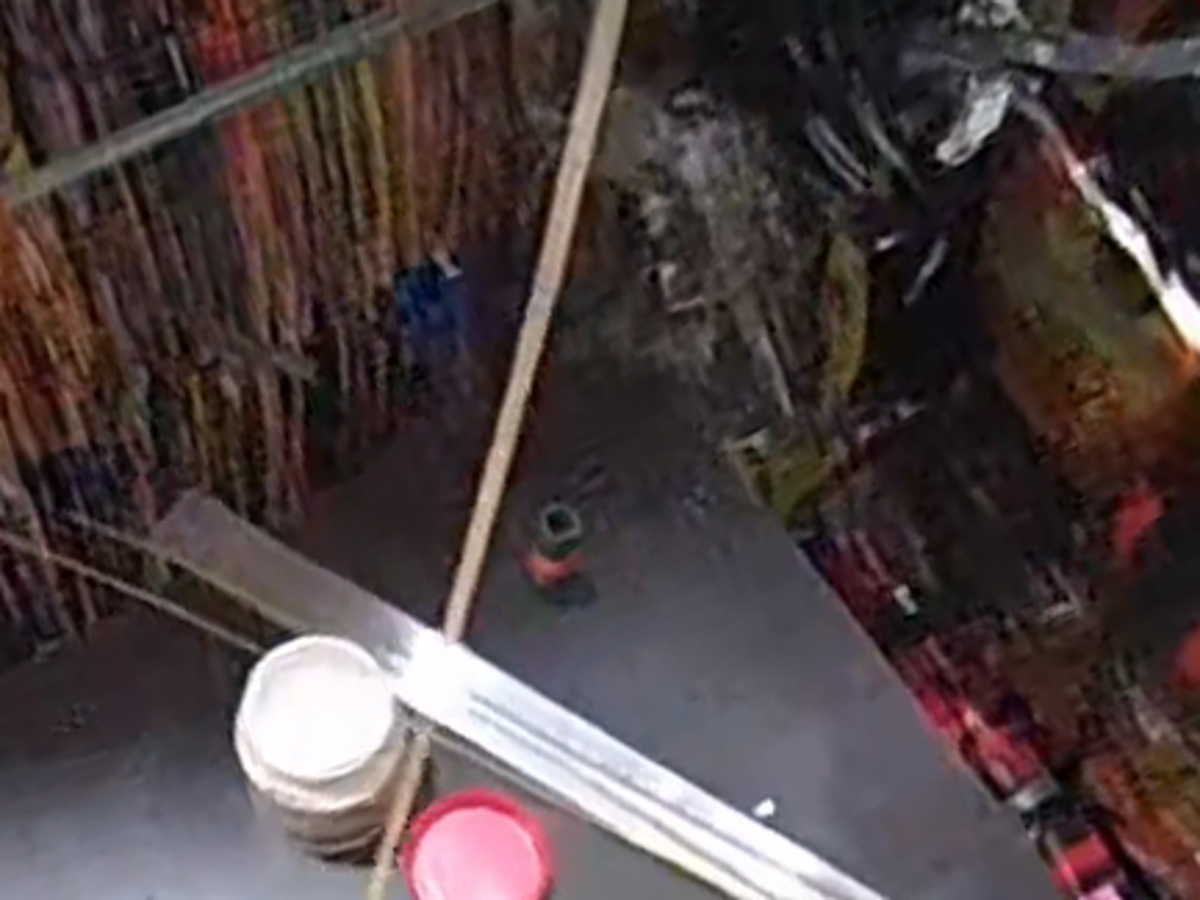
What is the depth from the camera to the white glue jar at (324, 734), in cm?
64.7
